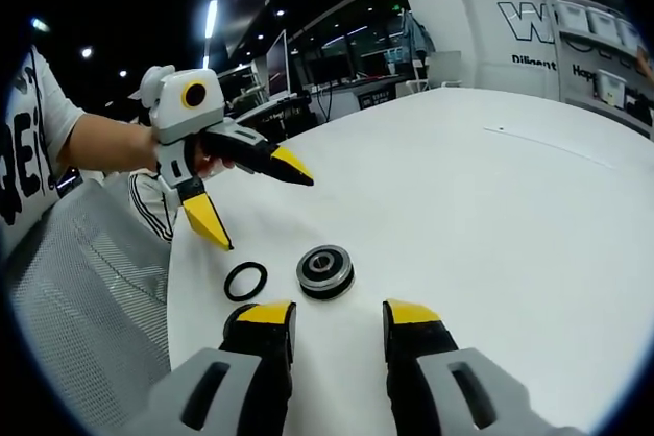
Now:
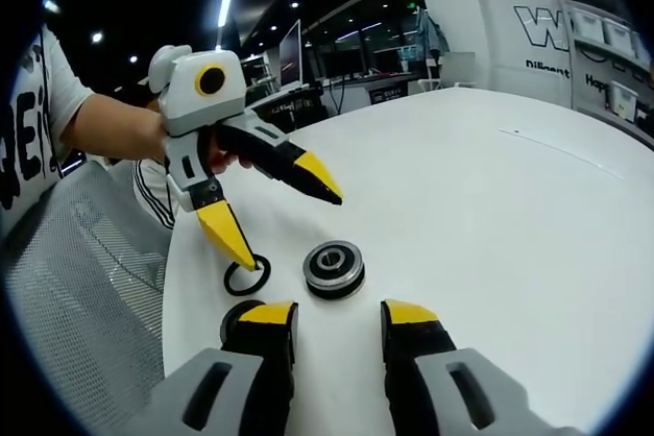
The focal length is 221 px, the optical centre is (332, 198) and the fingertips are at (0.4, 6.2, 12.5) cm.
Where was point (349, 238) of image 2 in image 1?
[338, 242]
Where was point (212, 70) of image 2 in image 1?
[195, 86]
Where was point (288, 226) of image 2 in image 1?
[274, 229]
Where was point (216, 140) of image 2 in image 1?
[201, 146]
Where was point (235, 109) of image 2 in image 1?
[216, 118]
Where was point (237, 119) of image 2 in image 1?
[218, 126]
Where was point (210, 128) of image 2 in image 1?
[195, 136]
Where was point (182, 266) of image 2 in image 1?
[182, 273]
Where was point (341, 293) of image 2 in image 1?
[332, 293]
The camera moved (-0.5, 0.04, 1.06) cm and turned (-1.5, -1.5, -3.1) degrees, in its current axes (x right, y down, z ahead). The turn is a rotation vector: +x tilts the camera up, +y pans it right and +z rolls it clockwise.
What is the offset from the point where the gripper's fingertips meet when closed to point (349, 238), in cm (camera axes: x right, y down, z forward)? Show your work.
Match in image 1: (338, 242)
Lens distortion: small
Without the rotation = (338, 242) rotated by (1.5, 1.5, 3.1) degrees = (342, 236)
Parallax in x = 342 - 349 = -7 px, too small to triangulate
Depth by eye ≈ 18.6 cm
Right of the camera = (x - centre x) × depth / focal length = (349 - 332) × 18.6 / 221 = 1.4 cm
Down from the camera = (y - centre y) × depth / focal length = (238 - 198) × 18.6 / 221 = 3.4 cm
Offset = (right, down, depth) - fingertips = (1.4, 3.4, 18.6) - (0.4, 6.2, 12.5) = (1.0, -2.8, 6.1) cm
If I closed now, would that point be between the fingertips? no
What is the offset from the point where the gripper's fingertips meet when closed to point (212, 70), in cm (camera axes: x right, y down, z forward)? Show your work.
Match in image 1: (195, 86)
Lens distortion: too large to triangulate
Depth by eye ≈ 13.2 cm
Right of the camera ≈ -9.3 cm
Down from the camera ≈ -10.0 cm
Offset = (right, down, depth) - fingertips = (-9.3, -10.0, 13.2) - (0.4, 6.2, 12.5) = (-9.7, -16.2, 0.7) cm
If I closed now, would that point be between the fingertips? no
